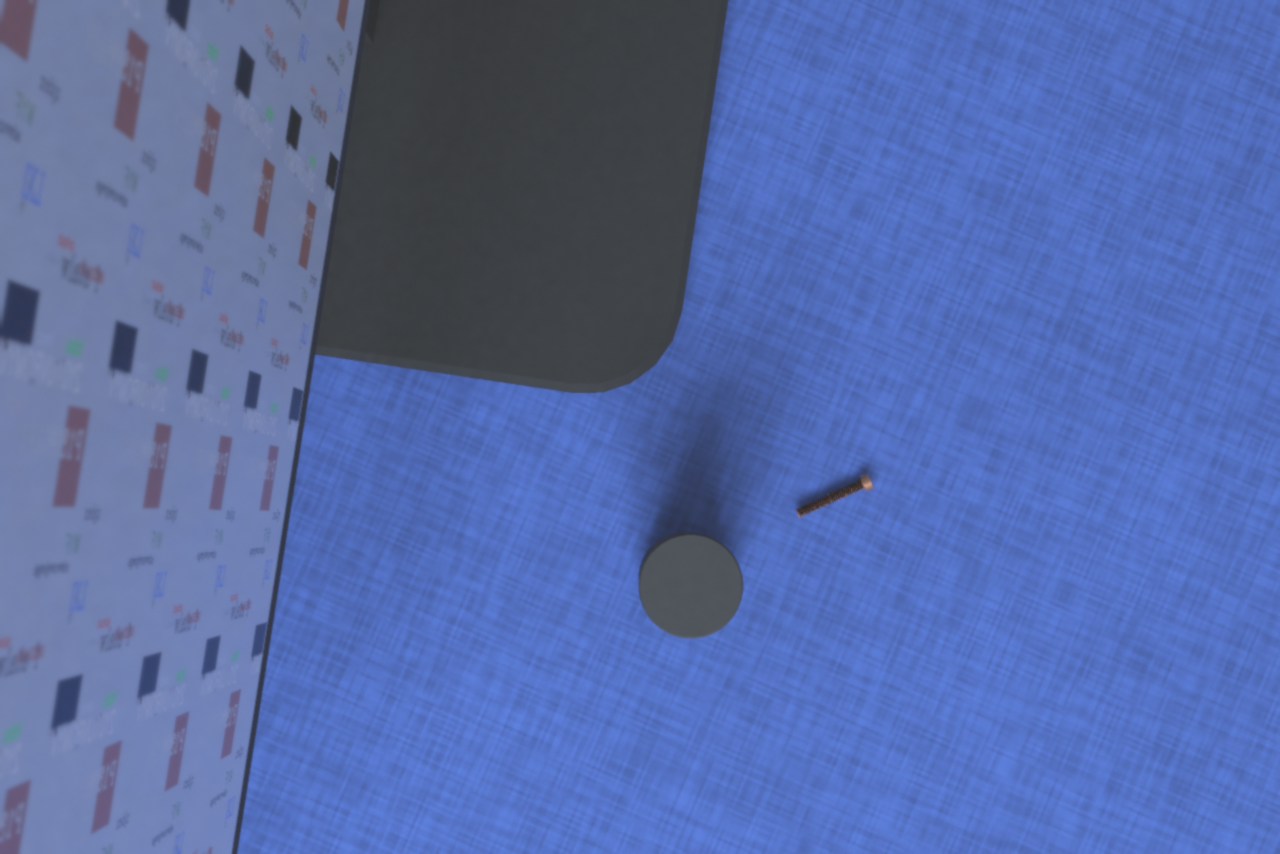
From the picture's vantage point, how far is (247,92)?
1.198 ft

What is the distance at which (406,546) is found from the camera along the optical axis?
22.11 inches

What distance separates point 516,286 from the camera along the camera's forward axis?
55.4cm

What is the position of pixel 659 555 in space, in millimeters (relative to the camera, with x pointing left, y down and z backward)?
(-5, 30, -500)

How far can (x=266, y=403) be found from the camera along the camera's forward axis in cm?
42.6

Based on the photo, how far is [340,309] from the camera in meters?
0.554

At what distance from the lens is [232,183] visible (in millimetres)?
364

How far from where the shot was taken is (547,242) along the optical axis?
555mm

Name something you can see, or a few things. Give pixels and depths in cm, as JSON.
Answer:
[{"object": "bolt", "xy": [837, 495], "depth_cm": 55.9}]

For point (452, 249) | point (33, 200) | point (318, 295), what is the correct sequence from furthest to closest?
point (452, 249) → point (318, 295) → point (33, 200)

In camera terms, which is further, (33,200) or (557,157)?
(557,157)

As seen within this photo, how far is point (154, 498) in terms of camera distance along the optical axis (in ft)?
1.118

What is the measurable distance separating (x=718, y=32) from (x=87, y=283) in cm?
30.3

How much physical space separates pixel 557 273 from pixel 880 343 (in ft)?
0.288

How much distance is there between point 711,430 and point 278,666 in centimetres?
13.0

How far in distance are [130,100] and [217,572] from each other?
0.133 metres

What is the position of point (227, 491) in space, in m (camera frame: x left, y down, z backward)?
(0.078, 0.012, -0.400)

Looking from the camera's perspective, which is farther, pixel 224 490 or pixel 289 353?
pixel 289 353
